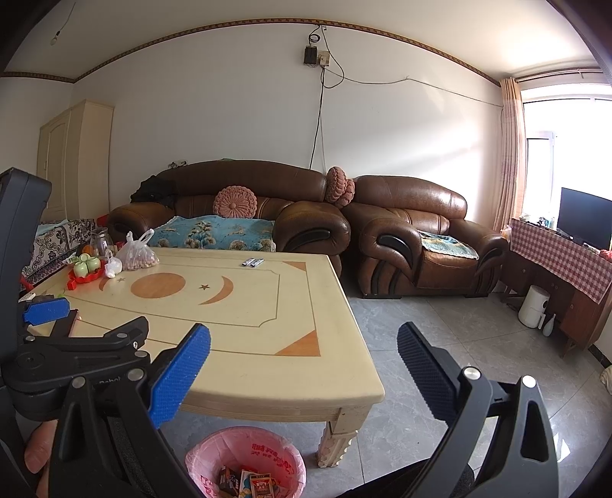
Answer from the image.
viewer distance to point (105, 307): 52 cm
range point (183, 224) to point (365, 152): 181 cm
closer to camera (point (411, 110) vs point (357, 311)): point (357, 311)
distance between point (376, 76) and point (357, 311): 233 cm
